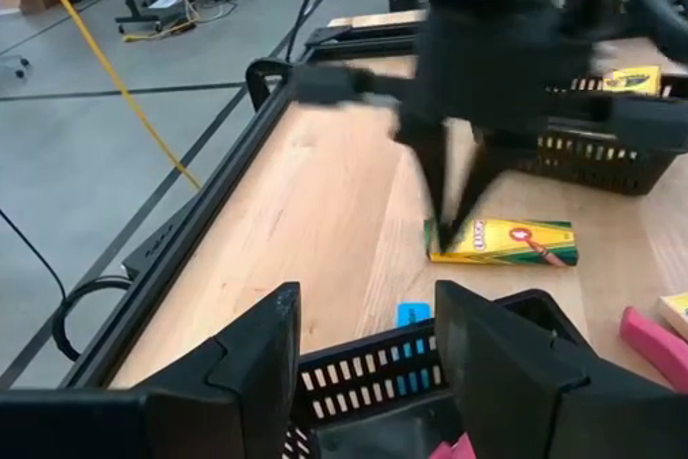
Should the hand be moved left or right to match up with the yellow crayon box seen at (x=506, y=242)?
right
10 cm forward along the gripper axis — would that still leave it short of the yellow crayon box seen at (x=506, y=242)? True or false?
True
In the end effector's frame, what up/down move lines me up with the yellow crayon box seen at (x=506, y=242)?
Down by 6.8 cm
